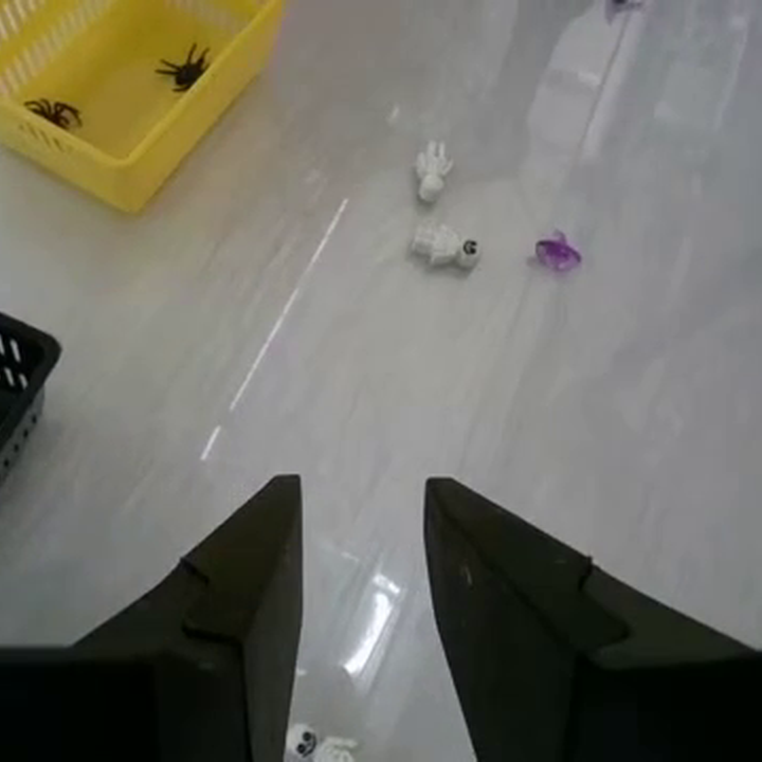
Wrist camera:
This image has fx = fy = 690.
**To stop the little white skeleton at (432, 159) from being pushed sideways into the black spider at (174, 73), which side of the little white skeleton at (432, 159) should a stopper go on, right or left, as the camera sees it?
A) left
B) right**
A

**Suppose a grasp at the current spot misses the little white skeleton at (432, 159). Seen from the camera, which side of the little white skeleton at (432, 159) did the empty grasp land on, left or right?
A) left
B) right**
A

